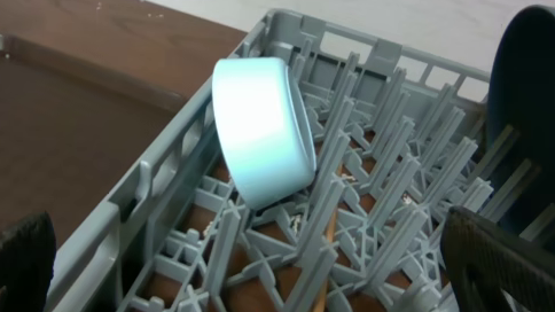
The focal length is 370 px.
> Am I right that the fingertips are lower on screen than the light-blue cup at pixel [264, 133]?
yes
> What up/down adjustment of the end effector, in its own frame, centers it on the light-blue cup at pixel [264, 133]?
44 millimeters down
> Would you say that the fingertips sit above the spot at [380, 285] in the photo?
yes
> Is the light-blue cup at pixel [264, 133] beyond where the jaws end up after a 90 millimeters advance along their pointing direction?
yes
